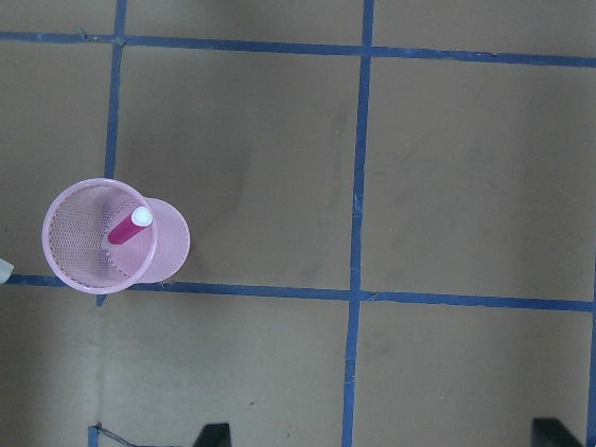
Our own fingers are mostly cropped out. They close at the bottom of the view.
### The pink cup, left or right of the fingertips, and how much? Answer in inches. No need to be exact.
About 9 in left.

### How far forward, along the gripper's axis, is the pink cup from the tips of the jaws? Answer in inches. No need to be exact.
11 in along the approach axis.

